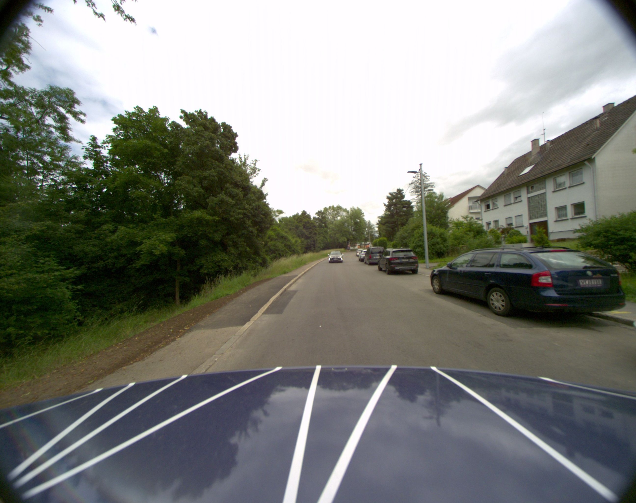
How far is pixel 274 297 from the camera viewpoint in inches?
322

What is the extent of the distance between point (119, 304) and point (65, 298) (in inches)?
217

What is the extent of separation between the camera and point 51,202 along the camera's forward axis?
1097 centimetres

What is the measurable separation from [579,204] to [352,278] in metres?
20.8

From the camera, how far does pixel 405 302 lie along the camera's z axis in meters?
8.74

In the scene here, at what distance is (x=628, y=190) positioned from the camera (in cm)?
1760

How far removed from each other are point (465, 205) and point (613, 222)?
74.8 ft

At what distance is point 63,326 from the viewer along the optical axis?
7.88 m

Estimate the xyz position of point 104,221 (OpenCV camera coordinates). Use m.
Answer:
(-13.23, -1.99, 13.78)

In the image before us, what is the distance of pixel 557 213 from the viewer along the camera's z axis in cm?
2101

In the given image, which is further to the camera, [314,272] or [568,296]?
[314,272]

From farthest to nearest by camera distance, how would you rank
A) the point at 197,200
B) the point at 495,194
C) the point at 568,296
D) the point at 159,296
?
the point at 495,194, the point at 159,296, the point at 197,200, the point at 568,296

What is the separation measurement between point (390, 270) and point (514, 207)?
924 inches

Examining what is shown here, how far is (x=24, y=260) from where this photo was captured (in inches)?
360

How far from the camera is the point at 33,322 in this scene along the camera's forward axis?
7.54 meters

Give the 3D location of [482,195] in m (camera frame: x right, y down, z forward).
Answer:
(28.62, -10.18, 39.26)

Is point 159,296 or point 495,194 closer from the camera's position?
point 159,296

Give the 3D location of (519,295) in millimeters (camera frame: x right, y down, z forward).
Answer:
(4030, 838, 4495)

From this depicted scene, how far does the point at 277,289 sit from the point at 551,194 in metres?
27.8

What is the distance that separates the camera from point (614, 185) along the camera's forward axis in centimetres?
1767

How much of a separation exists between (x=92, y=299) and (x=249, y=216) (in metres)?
10.1

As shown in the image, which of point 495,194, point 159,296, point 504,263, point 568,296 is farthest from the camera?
point 495,194

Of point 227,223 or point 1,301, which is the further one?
point 227,223
